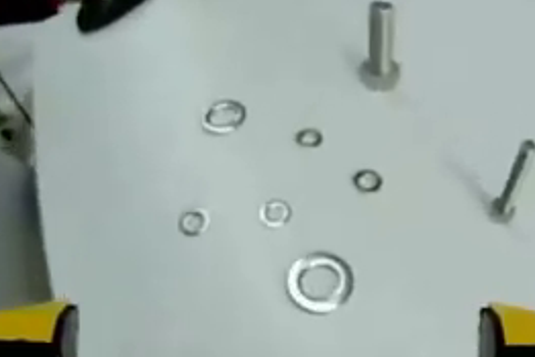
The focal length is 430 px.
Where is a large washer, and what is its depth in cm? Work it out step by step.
Pixel: (319, 282)
Endpoints: (286, 284), (352, 284)
Span in the image = 352 - 286 = 66 px
Real span: about 3.5 cm
Distance from the camera = focal length * real span / span in the image = 430 * 3.5 / 66 = 22.8 cm
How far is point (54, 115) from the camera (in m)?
0.373
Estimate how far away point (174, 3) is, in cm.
49.9
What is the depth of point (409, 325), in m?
0.192
